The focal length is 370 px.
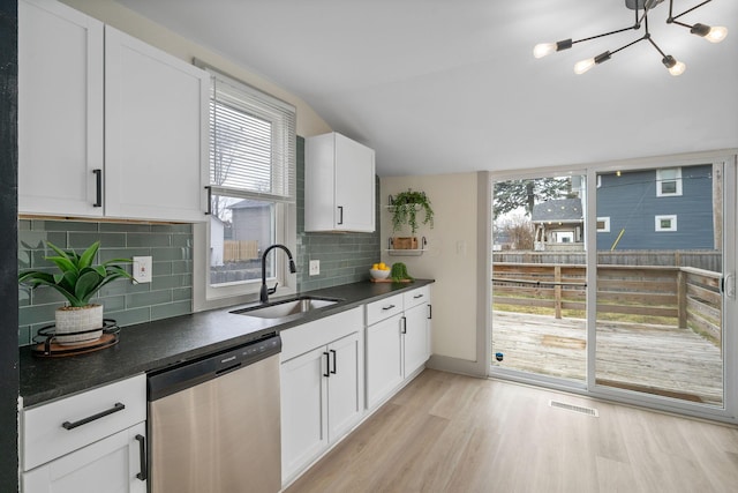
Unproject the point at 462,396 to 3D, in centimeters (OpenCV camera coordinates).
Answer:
(79, 127, 312)

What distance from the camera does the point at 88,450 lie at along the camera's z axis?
3.56 feet

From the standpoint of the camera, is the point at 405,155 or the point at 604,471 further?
the point at 405,155

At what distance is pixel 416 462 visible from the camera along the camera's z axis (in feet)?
7.27

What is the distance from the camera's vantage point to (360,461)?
2.22 metres

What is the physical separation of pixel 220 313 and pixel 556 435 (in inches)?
91.7

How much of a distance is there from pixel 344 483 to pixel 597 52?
2.78 meters

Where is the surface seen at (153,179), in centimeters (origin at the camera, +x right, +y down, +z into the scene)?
(-92, -28, 157)

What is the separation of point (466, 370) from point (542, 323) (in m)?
0.85

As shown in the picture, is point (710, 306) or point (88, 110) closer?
point (88, 110)

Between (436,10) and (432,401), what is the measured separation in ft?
8.91

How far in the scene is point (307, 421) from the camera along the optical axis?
202cm

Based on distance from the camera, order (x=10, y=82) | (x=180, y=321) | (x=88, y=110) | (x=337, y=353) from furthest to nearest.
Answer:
(x=337, y=353)
(x=180, y=321)
(x=88, y=110)
(x=10, y=82)

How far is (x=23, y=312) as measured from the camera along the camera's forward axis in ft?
4.57

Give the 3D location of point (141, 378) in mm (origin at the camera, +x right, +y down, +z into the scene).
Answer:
(-757, 437, 1226)

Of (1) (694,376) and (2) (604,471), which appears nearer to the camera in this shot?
(2) (604,471)

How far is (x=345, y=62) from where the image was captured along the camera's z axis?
7.57 feet

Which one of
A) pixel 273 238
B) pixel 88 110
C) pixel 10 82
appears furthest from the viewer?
pixel 273 238

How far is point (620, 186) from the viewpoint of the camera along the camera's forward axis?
3100 mm

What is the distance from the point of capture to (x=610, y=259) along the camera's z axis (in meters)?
3.15

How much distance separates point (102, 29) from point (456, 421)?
2952 mm

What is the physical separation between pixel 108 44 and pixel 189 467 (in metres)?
1.61

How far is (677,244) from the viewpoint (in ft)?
9.61
